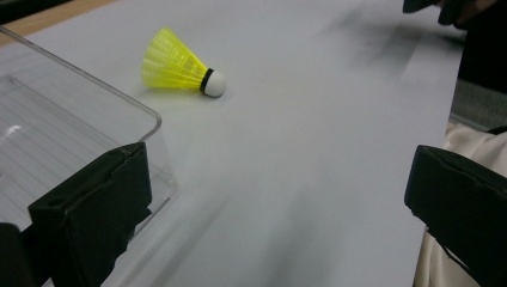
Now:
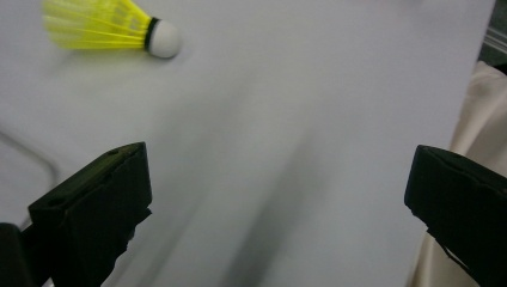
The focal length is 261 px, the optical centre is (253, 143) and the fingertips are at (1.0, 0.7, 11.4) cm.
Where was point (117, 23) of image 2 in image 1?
[187, 68]
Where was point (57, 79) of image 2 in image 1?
[135, 105]
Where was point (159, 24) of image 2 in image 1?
[213, 72]
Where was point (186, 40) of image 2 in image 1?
[228, 88]
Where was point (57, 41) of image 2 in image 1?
[144, 77]
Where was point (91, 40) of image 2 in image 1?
[169, 78]
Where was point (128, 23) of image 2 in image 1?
[194, 69]
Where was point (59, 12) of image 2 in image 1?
[152, 57]
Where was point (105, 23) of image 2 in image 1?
[180, 67]
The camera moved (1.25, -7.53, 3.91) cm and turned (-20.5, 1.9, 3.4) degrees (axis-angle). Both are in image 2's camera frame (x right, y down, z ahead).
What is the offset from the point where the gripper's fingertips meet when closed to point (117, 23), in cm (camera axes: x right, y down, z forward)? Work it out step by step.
In image 1: (187, 68)
Lens distortion: small
Corrected for the turn = (187, 68) rotated by (20.5, -1.9, -3.4) degrees = (155, -46)
Disparity in y = -46 − 23 = -69 px
Pixels from centre = -46 − 143 = -189 px
Depth = (focal length × move down − pixels from centre × move ahead) ÷ disparity = (261 × (-7.53) − (-189) × 3.91) ÷ (-69) = (-1965.33 − (-738.99)) ÷ (-69) = -1226.34 ÷ (-69) = 17.8 cm
Right of the camera ≈ -9.4 cm
Down from the camera ≈ -8.3 cm
From the fingertips = (right, down, depth) − fingertips = (-9.4, -8.3, 17.8) − (1.0, 0.7, 11.4) = (-10.4, -9.0, 6.4) cm
If I closed now, would that point be between the fingertips? no
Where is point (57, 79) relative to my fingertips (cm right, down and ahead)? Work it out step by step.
In image 1: (135, 105)
Lens distortion: small
Corrected for the turn = (135, 105) rotated by (20.5, -1.9, -3.4) degrees = (103, 7)
Disparity in y = 7 − 79 = -72 px
Pixels from centre = 7 − 143 = -136 px
Depth = (focal length × move down − pixels from centre × move ahead) ÷ disparity = (261 × (-7.53) − (-136) × 3.91) ÷ (-72) = (-1965.33 − (-531.76)) ÷ (-72) = -1433.57 ÷ (-72) = 19.9 cm
Right of the camera ≈ -15.1 cm
Down from the camera ≈ -5.0 cm
From the fingertips = (right, down, depth) − fingertips = (-15.1, -5.0, 19.9) − (1.0, 0.7, 11.4) = (-16.1, -5.7, 8.5) cm
If I closed now, would that point be between the fingertips? no
